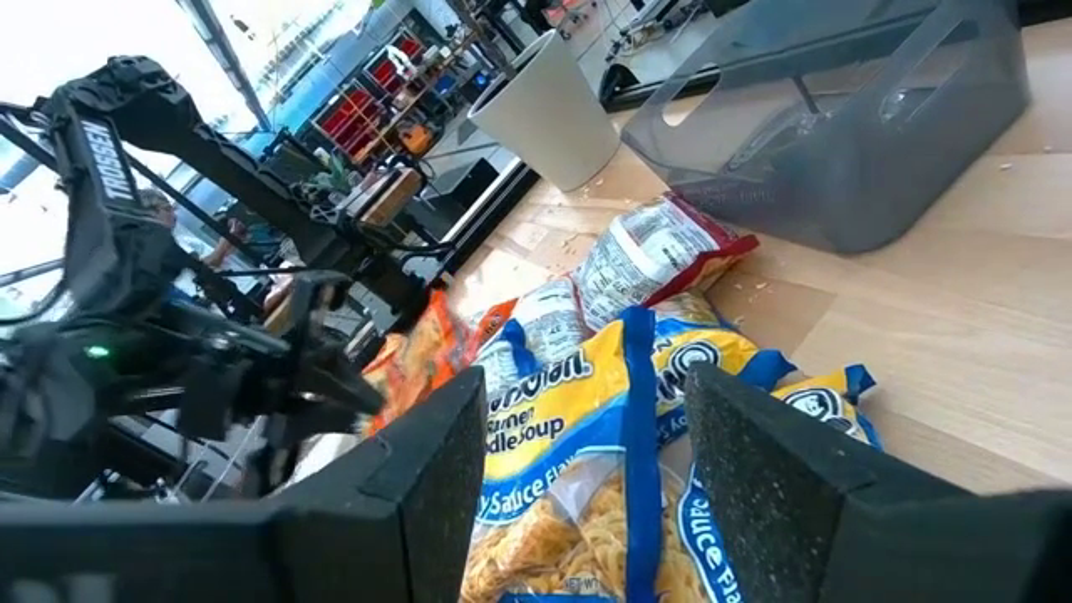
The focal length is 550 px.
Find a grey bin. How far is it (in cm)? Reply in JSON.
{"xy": [868, 92], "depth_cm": 23.7}
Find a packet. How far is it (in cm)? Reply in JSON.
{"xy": [664, 250], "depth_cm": 34.6}
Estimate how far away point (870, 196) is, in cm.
26.3
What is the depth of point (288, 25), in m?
4.359
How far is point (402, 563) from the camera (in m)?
0.062
